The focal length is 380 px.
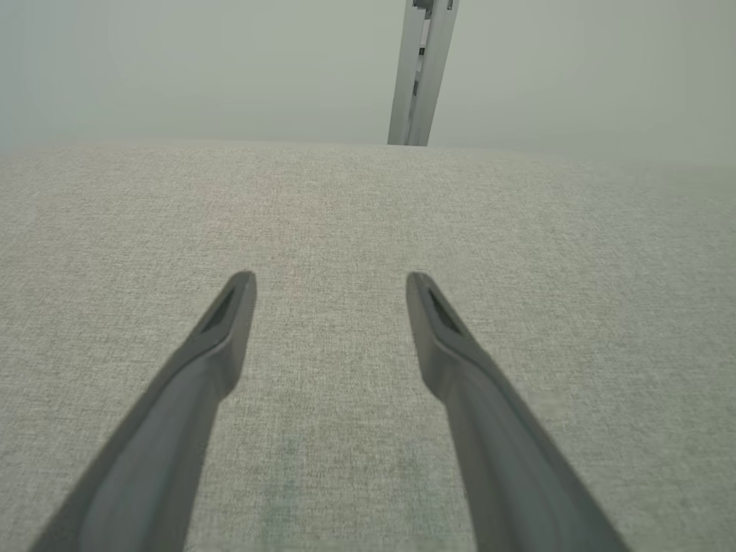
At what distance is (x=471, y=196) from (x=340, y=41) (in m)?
0.417

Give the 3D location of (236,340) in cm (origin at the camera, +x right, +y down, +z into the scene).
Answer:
(-3.0, 1.5, 8.3)

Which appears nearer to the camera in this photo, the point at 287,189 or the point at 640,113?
the point at 287,189

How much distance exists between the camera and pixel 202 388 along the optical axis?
0.071 metres

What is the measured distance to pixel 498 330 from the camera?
20.7 cm

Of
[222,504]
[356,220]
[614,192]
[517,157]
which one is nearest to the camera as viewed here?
[222,504]

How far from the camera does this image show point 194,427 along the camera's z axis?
0.066 m

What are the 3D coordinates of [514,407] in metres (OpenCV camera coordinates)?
(0.026, 0.024, 0.071)

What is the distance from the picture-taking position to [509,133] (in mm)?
712

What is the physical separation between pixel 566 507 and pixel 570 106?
786mm

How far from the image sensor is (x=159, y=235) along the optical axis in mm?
232

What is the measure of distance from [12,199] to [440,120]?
633 millimetres

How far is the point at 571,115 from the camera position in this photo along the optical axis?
69.8cm

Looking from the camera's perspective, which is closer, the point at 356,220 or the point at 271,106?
the point at 356,220

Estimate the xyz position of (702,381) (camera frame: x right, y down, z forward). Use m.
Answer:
(0.165, 0.052, 0.199)

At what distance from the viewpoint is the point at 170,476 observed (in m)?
0.059

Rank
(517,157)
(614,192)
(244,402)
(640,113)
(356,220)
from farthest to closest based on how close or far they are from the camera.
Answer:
1. (640,113)
2. (517,157)
3. (614,192)
4. (356,220)
5. (244,402)

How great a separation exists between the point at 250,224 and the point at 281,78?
447 millimetres

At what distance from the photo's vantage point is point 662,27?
0.613m

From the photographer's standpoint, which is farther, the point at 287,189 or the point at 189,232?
the point at 287,189

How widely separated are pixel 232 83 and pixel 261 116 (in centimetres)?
6.9

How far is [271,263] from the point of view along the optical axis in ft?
0.737

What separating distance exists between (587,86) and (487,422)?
77.9cm
